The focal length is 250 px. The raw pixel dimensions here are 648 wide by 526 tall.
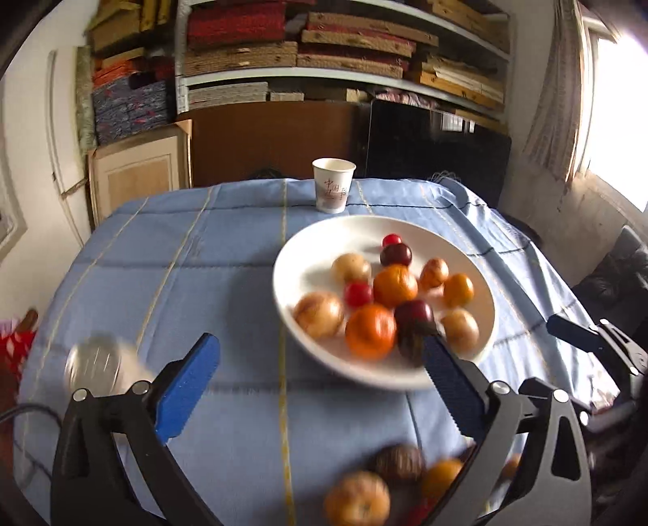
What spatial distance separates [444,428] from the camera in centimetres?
16.4

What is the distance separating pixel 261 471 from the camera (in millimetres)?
136

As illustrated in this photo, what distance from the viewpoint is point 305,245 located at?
0.301 metres

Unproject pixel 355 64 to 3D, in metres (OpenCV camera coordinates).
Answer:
(0.169, -0.967, 0.895)

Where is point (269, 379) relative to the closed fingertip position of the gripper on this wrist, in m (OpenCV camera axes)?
(-0.044, 0.063, 0.068)

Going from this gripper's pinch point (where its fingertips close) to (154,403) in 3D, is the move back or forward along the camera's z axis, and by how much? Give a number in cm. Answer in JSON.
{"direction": "back", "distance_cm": 7.3}

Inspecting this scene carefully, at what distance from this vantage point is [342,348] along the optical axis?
20.8 centimetres

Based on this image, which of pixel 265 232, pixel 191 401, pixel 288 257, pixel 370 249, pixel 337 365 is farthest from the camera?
pixel 265 232

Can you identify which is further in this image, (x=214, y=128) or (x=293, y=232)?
(x=214, y=128)

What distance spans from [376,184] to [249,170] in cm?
82.5

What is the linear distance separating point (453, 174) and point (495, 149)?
1.201ft

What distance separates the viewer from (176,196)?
18.04 inches

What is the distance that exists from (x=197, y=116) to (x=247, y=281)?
43.23 inches

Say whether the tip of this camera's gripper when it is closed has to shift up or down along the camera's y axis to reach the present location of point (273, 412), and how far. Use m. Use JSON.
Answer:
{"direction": "down", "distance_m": 0.084}

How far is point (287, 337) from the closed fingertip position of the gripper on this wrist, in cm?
11.3

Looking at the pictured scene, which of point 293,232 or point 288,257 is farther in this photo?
point 293,232

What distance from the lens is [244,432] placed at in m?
0.159

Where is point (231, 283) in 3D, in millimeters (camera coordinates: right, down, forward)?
(-107, 20, 285)

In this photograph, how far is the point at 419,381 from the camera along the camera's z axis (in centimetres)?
16.8

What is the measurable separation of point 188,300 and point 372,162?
3.635 feet

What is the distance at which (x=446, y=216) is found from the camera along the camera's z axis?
0.467 metres

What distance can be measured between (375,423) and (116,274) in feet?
1.228

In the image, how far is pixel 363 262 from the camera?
0.274 meters

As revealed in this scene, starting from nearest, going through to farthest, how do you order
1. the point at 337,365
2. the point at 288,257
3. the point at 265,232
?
1. the point at 337,365
2. the point at 288,257
3. the point at 265,232

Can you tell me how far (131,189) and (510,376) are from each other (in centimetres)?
147.6

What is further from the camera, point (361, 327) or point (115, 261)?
point (115, 261)

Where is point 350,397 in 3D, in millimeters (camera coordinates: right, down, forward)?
(26, 111, 191)
